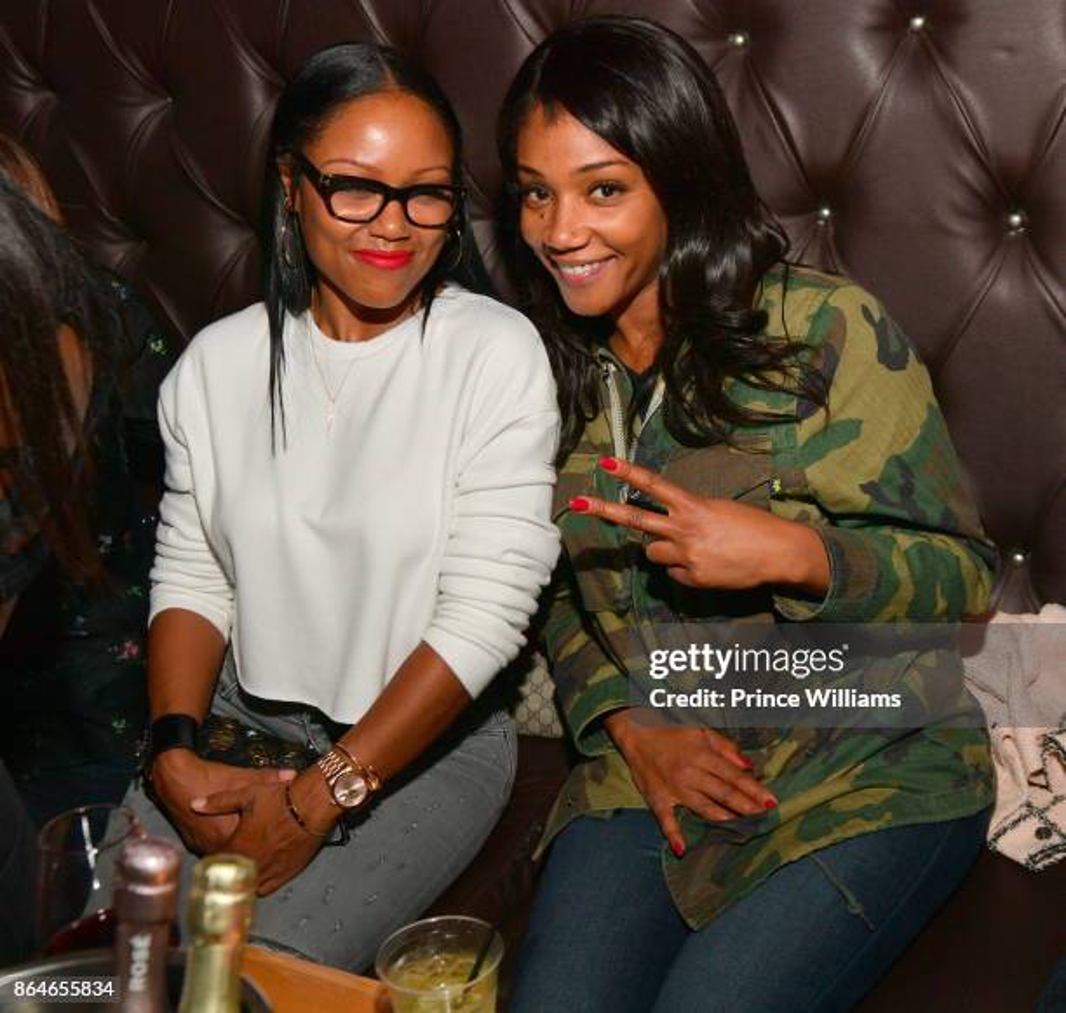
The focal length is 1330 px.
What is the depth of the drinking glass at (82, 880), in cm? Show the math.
Endpoints: (89, 805), (86, 948)
Physical size ≈ 9.9 cm
Apparent size = √((89 - 86)² + (948 - 805)²) = 143 px
Distance from the camera = focal length · physical size / apparent size = 1330 · 9.9 / 143 = 92.1 cm
